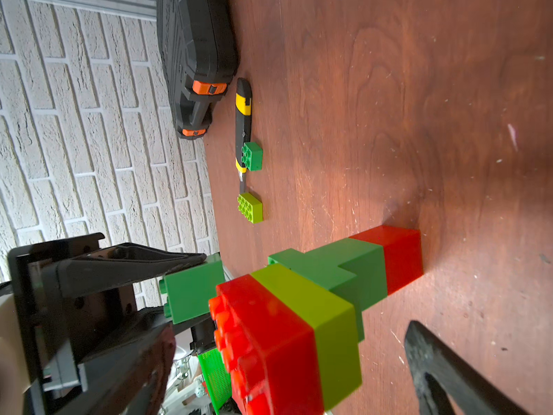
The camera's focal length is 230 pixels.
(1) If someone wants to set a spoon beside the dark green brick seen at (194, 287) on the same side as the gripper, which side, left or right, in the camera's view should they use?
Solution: right
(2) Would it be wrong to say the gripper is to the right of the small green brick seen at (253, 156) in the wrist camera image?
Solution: no
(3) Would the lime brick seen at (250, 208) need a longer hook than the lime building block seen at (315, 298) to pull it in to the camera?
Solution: yes
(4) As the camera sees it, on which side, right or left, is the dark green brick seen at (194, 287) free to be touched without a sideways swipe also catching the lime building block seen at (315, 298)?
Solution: left
